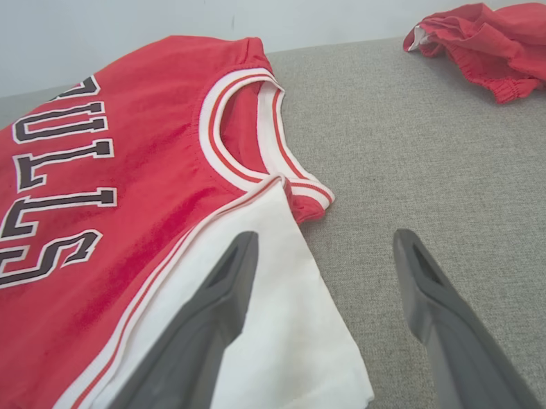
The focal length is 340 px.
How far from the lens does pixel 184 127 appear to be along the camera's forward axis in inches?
10.79

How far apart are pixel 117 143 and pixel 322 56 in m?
0.248

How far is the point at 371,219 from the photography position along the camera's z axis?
20.5cm

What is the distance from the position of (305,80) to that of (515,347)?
0.297 metres

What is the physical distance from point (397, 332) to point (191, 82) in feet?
0.786

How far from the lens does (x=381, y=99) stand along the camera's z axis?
0.960 ft

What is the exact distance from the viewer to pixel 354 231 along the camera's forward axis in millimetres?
203

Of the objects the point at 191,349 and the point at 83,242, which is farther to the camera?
the point at 83,242

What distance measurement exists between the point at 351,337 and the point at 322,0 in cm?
54.0

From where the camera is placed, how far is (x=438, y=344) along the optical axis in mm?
68

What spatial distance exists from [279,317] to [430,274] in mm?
98

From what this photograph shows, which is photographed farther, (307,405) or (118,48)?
(118,48)

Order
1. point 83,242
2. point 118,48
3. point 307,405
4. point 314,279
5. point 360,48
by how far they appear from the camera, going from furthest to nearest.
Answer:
1. point 118,48
2. point 360,48
3. point 83,242
4. point 314,279
5. point 307,405

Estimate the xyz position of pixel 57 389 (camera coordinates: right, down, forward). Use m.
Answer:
(-0.102, 0.089, 0.173)

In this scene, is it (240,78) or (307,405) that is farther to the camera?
(240,78)

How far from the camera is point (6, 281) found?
0.725 ft

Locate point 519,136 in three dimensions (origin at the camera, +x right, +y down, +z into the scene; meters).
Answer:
(0.180, -0.051, 0.225)

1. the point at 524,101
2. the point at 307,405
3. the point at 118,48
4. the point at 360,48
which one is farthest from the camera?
the point at 118,48

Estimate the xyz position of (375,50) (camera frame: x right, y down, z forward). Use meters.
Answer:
(0.116, -0.174, 0.383)

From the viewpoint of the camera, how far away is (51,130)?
0.264m

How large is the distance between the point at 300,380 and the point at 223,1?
0.577 meters

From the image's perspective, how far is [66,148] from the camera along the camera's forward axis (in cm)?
25.7

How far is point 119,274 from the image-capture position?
0.678 feet
